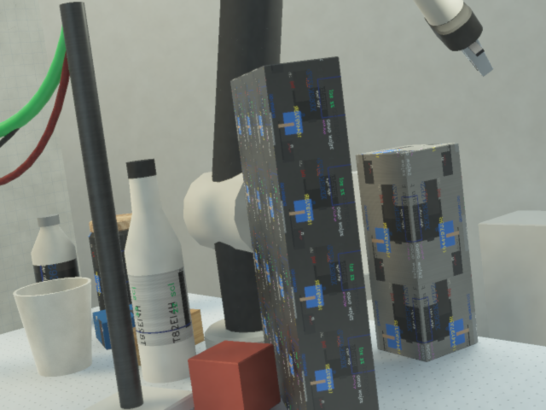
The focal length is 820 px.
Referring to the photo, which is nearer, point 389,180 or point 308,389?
point 308,389

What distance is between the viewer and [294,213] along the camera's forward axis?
0.609m

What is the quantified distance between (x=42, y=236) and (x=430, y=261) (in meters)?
0.568

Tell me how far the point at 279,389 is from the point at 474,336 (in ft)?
0.733

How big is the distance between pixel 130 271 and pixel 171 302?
0.055 m

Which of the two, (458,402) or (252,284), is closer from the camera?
(458,402)

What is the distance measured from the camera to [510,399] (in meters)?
0.696

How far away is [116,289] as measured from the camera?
72.5cm

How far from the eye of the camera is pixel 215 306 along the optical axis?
116.0 centimetres

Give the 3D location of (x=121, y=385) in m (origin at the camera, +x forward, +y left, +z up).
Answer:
(0.736, 0.137, -0.164)

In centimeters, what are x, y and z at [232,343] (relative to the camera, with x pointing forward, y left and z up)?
(76.0, 3.8, -12.9)

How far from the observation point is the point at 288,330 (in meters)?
0.657

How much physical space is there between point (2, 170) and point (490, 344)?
0.949m

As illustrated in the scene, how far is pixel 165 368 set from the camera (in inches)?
33.26

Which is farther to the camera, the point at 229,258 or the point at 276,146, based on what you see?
the point at 229,258

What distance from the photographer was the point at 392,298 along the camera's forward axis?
838mm

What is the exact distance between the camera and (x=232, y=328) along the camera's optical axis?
2.887ft

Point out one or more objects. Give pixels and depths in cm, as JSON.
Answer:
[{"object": "cube", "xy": [235, 377], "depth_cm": 70.3}, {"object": "cup", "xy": [58, 324], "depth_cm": 90.1}, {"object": "box", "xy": [305, 233], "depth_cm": 61.2}]
